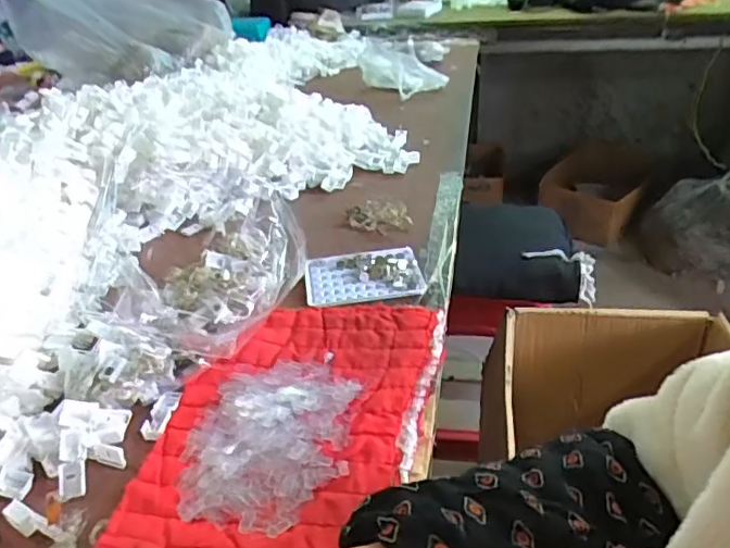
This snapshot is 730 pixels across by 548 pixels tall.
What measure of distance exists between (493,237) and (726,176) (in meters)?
1.179

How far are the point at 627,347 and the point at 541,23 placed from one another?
4.283 feet

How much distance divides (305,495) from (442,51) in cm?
145.1

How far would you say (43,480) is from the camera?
1.663 ft

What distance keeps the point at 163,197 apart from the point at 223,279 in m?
0.276

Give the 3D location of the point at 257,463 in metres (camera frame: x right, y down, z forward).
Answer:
(-0.084, 0.148, 0.491)

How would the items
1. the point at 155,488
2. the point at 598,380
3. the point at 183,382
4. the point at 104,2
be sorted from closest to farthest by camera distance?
the point at 155,488
the point at 183,382
the point at 598,380
the point at 104,2

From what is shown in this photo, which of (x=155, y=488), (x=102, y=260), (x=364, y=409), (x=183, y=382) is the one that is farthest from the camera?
(x=102, y=260)

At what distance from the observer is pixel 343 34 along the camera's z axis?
6.131 feet

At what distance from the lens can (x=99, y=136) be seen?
0.941 m

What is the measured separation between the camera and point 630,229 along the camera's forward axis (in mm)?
2145

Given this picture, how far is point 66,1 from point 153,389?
1.080 metres

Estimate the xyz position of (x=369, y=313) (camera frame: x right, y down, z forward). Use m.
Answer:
(0.005, 0.041, 0.653)

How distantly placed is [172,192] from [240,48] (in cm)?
72.8

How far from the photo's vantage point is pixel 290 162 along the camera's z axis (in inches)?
38.10

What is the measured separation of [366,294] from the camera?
2.261ft

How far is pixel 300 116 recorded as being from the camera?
3.501 feet

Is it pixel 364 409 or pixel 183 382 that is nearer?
pixel 364 409

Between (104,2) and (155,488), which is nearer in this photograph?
(155,488)

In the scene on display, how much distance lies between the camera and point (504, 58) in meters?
2.083

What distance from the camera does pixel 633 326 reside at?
99.8 centimetres

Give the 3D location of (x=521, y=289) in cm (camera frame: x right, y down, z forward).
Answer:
(26.5, 2.7, 105.9)

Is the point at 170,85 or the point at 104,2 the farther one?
the point at 104,2
